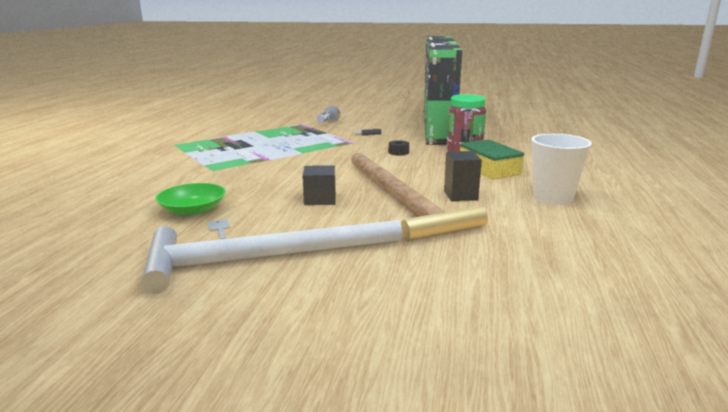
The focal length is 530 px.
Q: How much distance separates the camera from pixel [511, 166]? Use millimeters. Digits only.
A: 855
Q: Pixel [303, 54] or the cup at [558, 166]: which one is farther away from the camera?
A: pixel [303, 54]
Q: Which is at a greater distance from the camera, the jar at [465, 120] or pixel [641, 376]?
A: jar at [465, 120]
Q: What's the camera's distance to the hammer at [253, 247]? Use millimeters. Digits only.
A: 588
